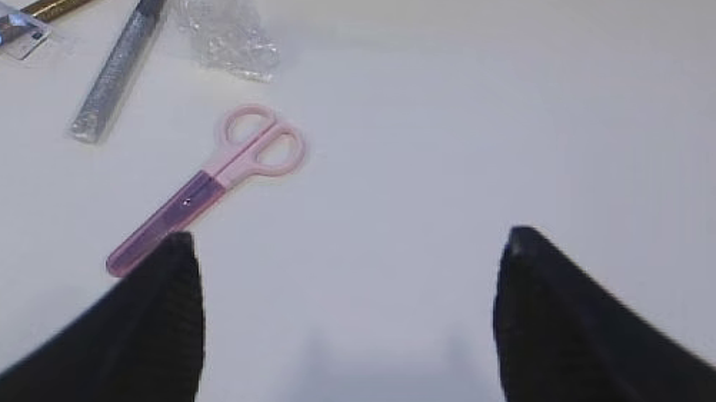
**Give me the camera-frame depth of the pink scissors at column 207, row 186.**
Around 375 mm.

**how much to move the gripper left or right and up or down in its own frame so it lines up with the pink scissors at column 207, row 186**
You'd move 70 mm to the left and 123 mm down.

